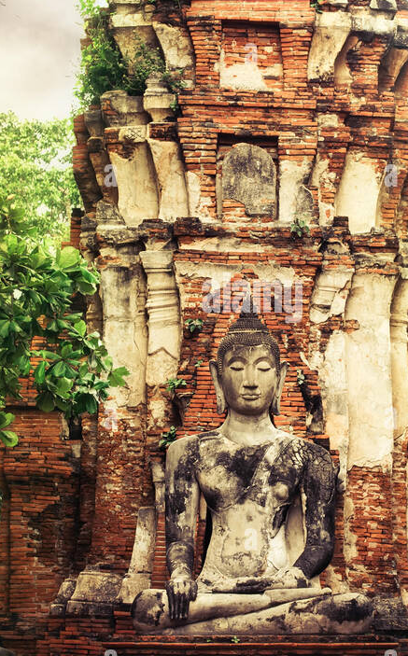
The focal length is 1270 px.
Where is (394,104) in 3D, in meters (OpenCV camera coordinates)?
(2.27, -2.66, 15.08)

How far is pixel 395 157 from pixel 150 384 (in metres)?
4.21

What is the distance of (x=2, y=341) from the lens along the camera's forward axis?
8833 millimetres

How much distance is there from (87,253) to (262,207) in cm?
229

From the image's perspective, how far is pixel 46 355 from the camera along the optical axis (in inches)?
345

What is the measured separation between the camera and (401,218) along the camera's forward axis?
15.9 m

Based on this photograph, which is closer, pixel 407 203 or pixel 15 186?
pixel 407 203

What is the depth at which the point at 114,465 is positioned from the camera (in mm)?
13955

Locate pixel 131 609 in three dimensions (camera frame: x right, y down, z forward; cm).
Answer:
(-66, 256, 1149)

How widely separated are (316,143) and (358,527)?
4.34 metres

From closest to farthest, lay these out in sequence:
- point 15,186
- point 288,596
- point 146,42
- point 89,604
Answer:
point 288,596, point 89,604, point 146,42, point 15,186

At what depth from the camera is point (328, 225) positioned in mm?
14204

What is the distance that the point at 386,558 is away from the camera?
44.6 feet

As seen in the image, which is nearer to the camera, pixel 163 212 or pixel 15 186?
pixel 163 212

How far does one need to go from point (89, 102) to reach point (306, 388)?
17.7 ft

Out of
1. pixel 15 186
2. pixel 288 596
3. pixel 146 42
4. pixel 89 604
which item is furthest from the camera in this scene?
pixel 15 186

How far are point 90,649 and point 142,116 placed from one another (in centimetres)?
616

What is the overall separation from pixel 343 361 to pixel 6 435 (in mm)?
5650

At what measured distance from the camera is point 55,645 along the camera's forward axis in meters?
12.7

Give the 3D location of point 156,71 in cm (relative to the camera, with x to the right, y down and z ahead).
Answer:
(-55, -298, 1478)

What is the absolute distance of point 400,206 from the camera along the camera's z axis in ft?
51.9

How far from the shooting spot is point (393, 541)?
14014 millimetres

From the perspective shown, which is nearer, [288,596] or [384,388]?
[288,596]
